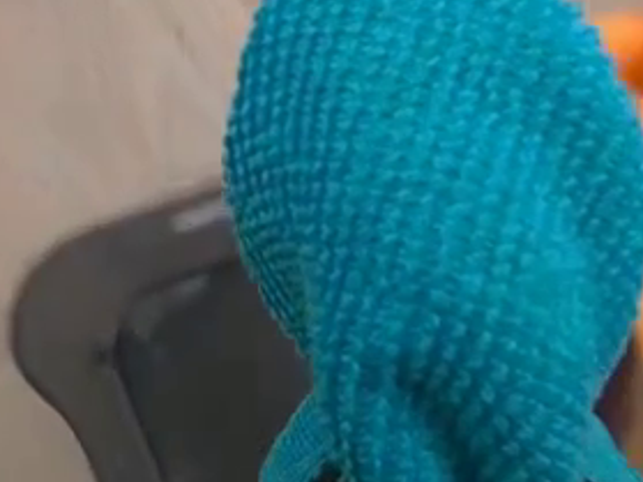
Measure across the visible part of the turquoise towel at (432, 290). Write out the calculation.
Actual span ≈ 3.6 cm
Edge pixels: (259, 283), (637, 299)
Span in pixels = sqrt((637 - 259)^2 + (299 - 283)^2) = 378 px
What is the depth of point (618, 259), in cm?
6.5
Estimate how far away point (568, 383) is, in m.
0.061
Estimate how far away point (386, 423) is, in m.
0.061
